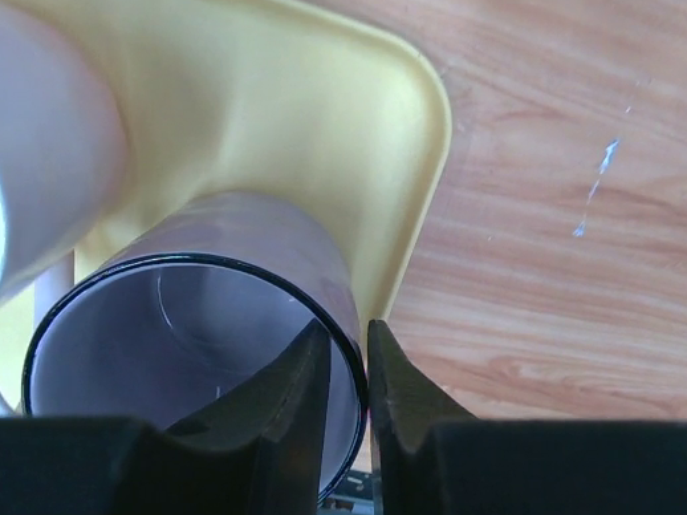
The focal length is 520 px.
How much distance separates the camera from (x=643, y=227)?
0.214 metres

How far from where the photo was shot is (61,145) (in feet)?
0.452

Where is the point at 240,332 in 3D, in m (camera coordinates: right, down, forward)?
(-0.040, 0.029, 0.201)

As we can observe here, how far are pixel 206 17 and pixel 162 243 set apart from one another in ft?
0.315

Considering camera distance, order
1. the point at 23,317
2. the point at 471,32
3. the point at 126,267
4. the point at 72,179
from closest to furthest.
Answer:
the point at 126,267, the point at 72,179, the point at 471,32, the point at 23,317

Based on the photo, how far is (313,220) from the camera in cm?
20.3

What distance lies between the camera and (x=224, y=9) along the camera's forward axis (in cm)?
18.1

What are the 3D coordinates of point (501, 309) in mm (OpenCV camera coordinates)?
(71, 23, 226)

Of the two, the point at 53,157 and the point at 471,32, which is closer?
the point at 53,157

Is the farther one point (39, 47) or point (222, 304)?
point (222, 304)

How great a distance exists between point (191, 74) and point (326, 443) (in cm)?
13.5

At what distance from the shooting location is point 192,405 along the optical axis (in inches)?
7.16

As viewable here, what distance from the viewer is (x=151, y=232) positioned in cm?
15.0

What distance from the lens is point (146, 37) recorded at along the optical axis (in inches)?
7.23

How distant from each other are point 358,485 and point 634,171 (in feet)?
0.658

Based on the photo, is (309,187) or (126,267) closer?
(126,267)

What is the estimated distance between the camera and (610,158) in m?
0.204

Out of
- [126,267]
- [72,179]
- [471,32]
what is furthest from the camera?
[471,32]

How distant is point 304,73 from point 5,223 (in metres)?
0.111

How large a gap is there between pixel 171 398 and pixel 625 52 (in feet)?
0.683

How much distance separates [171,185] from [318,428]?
0.124 m

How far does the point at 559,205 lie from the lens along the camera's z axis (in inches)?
8.27

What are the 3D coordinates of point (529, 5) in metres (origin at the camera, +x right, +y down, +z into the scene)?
(0.068, -0.091, 0.184)
